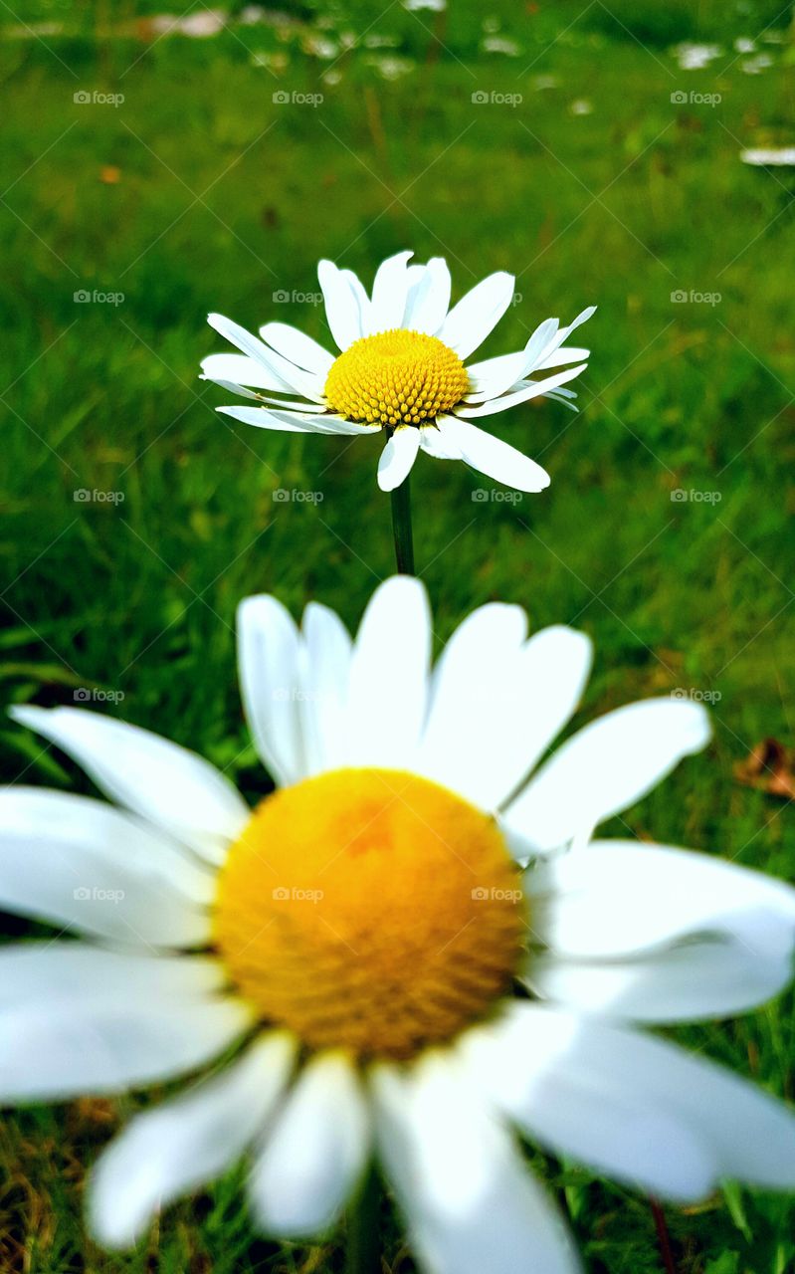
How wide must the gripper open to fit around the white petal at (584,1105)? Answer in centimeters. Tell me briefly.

0.5 cm, roughly.

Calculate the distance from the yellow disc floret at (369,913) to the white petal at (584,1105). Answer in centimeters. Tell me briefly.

I'd say 1.8 cm.

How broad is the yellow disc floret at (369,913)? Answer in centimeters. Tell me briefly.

That'd be about 1.8 cm.

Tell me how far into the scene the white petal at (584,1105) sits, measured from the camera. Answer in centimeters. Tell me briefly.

Its depth is about 8.9 cm.

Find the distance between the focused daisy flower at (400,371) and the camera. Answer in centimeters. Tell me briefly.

Somewhere near 15.9 cm.

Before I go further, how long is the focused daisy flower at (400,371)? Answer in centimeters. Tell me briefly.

3.9 cm.

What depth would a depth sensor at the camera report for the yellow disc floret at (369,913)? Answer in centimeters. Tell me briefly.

Somewhere near 9.7 cm.

